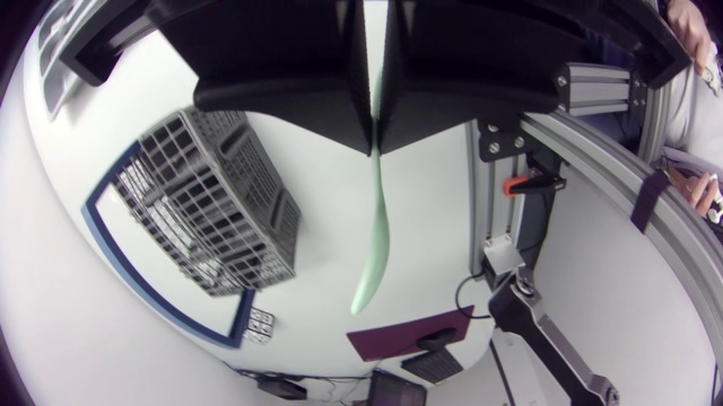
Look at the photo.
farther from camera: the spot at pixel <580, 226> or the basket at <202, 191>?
the spot at pixel <580, 226>
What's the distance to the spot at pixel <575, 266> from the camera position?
approximately 137.6 centimetres
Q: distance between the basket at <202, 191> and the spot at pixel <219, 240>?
approximately 6.3 centimetres
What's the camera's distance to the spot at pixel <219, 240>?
approximately 24.1 centimetres
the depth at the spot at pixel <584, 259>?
approximately 127.2 centimetres
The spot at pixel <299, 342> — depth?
approximately 64.4 centimetres
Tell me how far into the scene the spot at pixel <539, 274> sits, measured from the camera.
approximately 186.2 centimetres
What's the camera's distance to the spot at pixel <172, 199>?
approximately 19.8 centimetres
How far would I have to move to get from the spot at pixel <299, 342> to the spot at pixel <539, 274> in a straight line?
approximately 206.9 centimetres
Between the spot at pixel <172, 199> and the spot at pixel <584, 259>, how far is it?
approximately 197.6 centimetres
